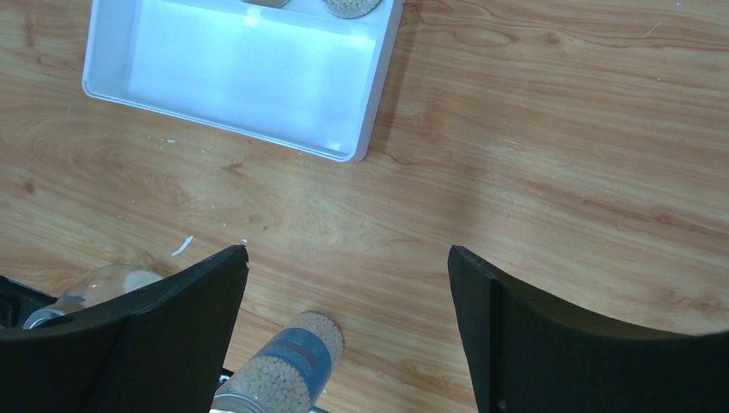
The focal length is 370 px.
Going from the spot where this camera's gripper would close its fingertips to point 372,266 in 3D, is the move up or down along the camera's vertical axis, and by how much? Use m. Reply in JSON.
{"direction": "down", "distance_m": 0.036}

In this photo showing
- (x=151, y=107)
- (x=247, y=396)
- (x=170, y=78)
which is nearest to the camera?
(x=247, y=396)

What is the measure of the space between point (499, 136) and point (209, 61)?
273 millimetres

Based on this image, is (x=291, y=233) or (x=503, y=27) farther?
(x=291, y=233)

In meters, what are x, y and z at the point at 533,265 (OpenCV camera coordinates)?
(0.140, 0.050, 0.300)

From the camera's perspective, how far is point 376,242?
1.079 ft

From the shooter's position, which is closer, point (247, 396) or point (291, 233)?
point (247, 396)

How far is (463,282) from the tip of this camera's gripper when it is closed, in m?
0.047

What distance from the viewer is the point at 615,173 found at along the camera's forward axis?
280mm

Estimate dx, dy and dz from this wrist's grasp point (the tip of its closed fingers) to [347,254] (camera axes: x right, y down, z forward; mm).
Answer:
(-6, 25, 187)

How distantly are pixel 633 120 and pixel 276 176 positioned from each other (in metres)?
0.295

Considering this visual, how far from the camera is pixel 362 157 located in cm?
31.5

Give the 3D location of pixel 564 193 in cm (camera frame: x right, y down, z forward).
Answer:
(16.0, -0.9, 29.0)

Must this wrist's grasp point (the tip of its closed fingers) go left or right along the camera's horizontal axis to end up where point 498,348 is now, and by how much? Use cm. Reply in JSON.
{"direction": "right", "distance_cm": 4.1}

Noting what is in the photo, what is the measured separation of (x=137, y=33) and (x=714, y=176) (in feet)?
1.673

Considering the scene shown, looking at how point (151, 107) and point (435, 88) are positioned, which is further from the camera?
point (151, 107)

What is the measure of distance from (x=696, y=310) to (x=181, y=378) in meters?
0.352

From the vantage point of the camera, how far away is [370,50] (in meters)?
0.312

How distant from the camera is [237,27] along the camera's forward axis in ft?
1.111

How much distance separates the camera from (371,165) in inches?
12.75

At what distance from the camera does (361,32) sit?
31.1 centimetres

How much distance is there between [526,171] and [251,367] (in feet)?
0.828

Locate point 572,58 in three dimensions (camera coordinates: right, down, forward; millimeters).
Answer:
(161, -112, 280)

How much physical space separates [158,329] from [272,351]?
0.200 metres

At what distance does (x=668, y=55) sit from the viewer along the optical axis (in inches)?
10.46

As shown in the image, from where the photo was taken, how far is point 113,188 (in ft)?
1.280

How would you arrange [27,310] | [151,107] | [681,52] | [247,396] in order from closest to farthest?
[247,396] < [681,52] < [151,107] < [27,310]
